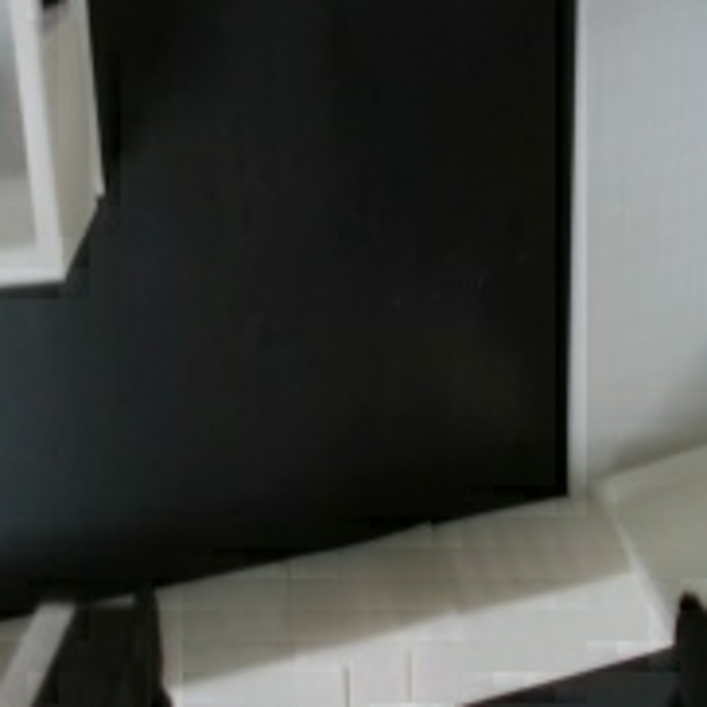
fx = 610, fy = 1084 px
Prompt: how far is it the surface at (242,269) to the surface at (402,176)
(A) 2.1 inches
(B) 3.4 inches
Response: (A)

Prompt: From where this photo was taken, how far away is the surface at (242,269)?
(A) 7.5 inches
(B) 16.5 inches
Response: (A)

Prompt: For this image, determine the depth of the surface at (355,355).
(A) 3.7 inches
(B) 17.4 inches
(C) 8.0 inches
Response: (C)

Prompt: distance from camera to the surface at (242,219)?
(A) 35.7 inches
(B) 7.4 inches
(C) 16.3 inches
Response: (B)

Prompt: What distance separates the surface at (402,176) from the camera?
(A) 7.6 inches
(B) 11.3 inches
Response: (A)

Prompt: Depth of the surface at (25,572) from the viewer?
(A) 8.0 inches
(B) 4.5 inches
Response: (A)

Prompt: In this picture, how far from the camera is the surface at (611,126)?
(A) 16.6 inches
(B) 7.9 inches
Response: (B)

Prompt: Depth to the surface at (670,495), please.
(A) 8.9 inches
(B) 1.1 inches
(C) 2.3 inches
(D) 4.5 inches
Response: (A)

